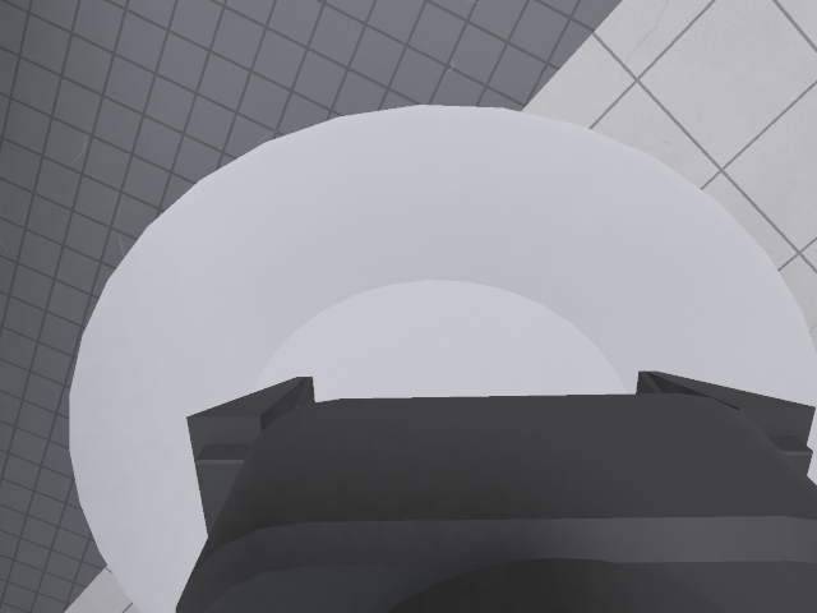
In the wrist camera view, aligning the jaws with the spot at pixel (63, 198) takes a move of 12 cm to the left and 4 cm up.
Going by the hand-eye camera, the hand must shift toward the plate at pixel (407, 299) up.
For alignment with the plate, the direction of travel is left.
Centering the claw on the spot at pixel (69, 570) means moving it 15 cm to the left and 10 cm down.
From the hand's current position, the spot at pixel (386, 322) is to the left.
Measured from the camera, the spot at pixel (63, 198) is 17 cm away.
